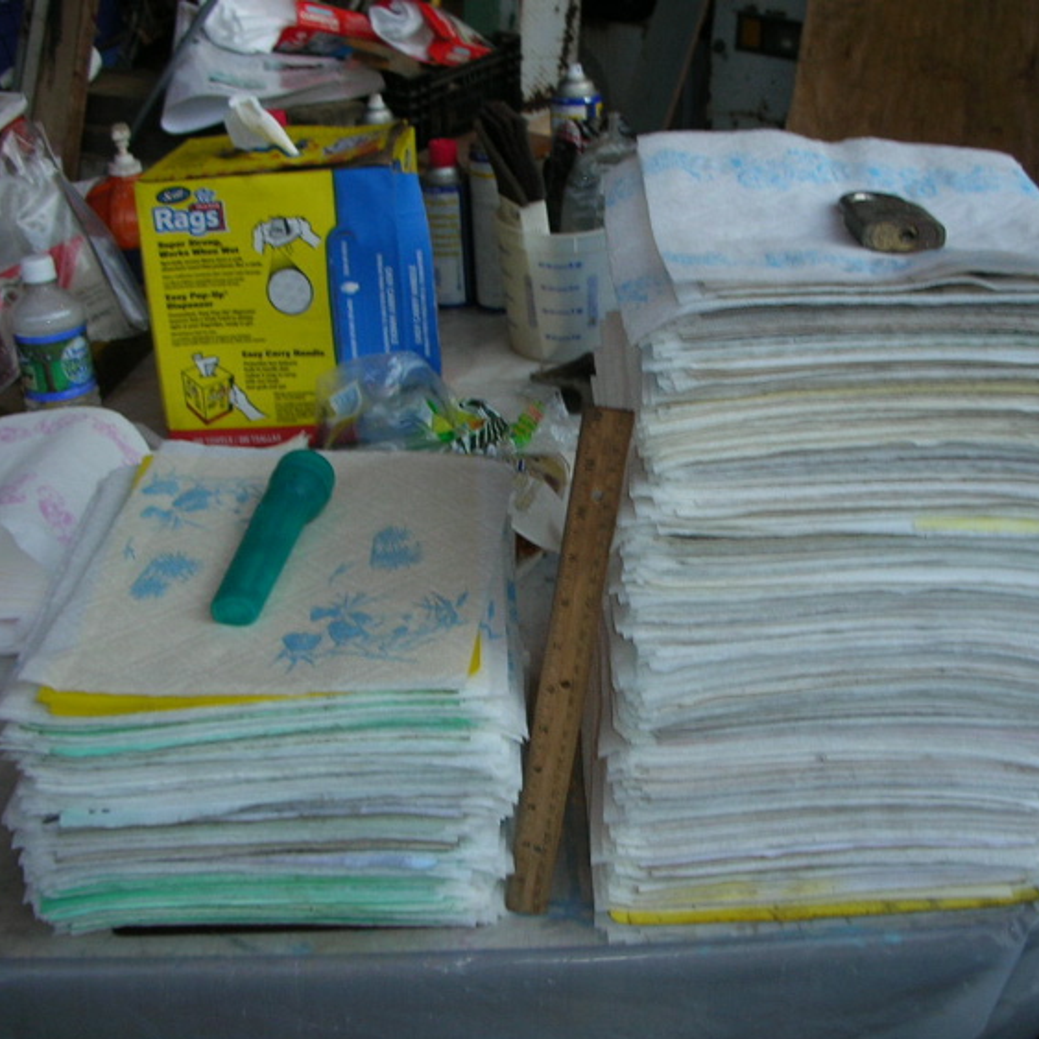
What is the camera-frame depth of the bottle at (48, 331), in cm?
148.8
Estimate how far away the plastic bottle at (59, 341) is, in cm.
148.8
